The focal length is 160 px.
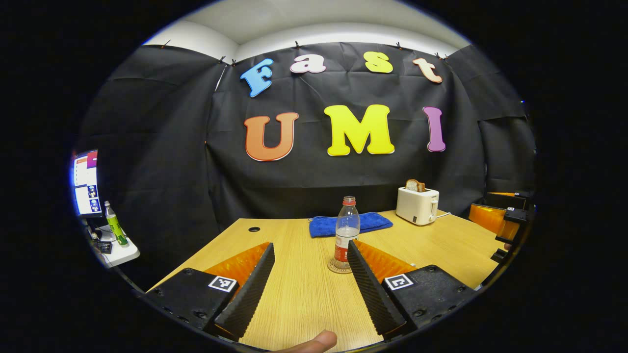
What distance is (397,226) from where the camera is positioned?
547mm

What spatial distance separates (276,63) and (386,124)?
2.621ft

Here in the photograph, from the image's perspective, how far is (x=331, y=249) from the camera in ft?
1.38

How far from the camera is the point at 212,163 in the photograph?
2.335 feet

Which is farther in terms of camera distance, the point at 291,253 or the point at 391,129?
the point at 391,129

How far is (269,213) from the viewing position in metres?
0.74

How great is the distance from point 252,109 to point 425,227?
3.437 ft

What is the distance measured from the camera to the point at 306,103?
0.71 m

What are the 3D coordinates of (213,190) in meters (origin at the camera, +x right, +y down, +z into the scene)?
(-0.534, 0.067, 0.719)

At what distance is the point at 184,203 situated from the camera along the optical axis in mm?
562

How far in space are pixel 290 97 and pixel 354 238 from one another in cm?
78.0

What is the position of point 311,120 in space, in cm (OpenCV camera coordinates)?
(-0.9, -32.2, 70.4)

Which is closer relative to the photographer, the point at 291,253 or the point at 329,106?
the point at 291,253

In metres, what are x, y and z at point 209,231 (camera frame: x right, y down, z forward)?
(-0.556, 0.317, 0.663)

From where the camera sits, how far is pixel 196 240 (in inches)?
23.21

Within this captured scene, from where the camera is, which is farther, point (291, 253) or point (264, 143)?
point (264, 143)

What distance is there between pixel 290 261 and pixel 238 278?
334 millimetres

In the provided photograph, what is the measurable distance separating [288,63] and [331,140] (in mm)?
652

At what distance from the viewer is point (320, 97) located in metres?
0.69

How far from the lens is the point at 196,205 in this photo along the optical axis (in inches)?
24.39

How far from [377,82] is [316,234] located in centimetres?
91.1
